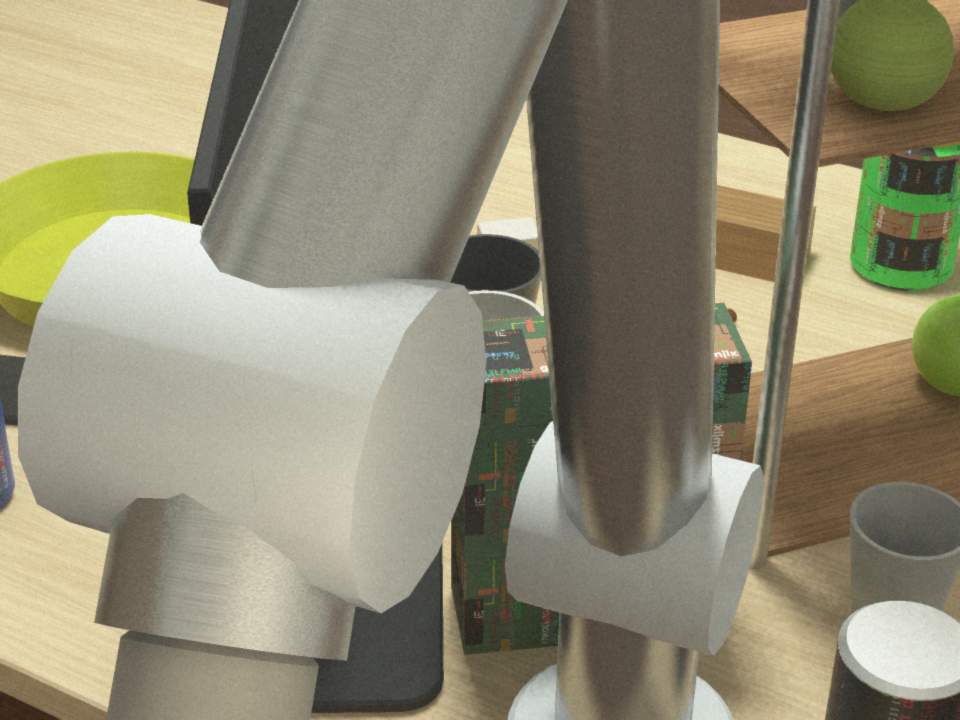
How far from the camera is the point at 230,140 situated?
2.262ft

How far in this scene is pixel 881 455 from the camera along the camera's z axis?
4.105ft

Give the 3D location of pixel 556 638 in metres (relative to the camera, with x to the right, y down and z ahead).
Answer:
(0.047, 0.169, 1.096)

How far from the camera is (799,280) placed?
3.403ft

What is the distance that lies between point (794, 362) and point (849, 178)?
29.9cm

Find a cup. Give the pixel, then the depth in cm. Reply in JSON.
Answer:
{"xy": [906, 532], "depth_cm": 111.5}

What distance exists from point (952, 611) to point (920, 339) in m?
0.24

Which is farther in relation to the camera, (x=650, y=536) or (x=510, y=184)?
(x=510, y=184)

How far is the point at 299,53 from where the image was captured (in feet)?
1.72

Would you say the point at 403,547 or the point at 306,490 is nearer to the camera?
the point at 306,490

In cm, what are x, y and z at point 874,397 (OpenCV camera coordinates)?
(28.6, 2.7, 130.8)

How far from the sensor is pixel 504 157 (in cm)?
161.4

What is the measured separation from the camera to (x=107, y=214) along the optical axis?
1.52 meters

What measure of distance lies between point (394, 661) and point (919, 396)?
464 mm

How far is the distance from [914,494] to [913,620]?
0.15m

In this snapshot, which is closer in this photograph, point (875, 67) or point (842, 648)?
point (842, 648)

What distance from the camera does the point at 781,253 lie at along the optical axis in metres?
1.03

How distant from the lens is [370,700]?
1.05 m
